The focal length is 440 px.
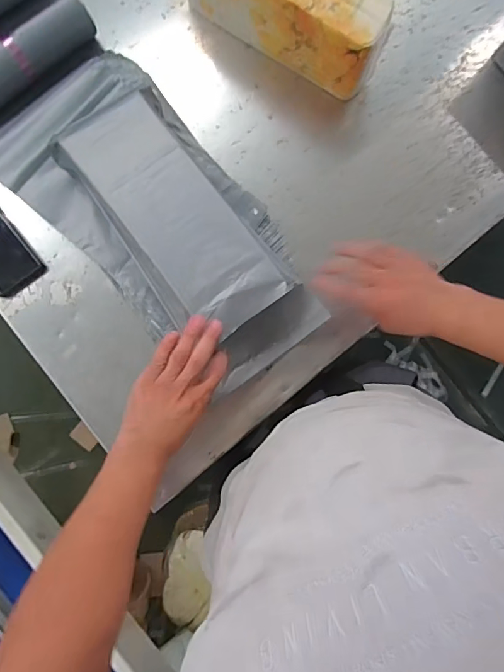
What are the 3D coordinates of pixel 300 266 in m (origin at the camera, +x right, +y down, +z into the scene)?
(0.077, -0.114, 0.689)

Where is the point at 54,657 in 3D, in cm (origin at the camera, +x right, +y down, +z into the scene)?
(-16.0, 26.0, 38.7)

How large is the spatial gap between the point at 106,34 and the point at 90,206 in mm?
304

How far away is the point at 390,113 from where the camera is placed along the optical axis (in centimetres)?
68.5

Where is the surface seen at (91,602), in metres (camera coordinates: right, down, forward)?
(-0.144, 0.237, 0.421)

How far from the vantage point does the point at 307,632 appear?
0.790 feet

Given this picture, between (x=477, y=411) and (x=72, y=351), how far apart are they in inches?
53.21

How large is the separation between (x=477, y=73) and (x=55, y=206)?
0.73 metres

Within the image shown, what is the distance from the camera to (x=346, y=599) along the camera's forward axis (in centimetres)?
24.5

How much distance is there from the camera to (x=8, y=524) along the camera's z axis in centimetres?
81.3

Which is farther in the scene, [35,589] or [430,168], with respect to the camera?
[430,168]

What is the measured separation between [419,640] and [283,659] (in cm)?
7.1

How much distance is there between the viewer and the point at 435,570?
0.23 metres

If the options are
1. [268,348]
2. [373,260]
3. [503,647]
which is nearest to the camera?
[503,647]

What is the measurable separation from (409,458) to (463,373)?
1360 millimetres

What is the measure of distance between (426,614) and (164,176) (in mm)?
529

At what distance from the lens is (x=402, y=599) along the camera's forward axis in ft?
0.75

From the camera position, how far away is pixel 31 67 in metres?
0.65

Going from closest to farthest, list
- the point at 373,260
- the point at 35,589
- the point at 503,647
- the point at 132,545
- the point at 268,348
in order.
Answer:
the point at 503,647, the point at 35,589, the point at 132,545, the point at 373,260, the point at 268,348

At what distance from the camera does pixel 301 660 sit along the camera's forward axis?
0.23m

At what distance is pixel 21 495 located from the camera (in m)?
0.86

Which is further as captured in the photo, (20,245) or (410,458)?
(20,245)

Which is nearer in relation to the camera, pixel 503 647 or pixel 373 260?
pixel 503 647
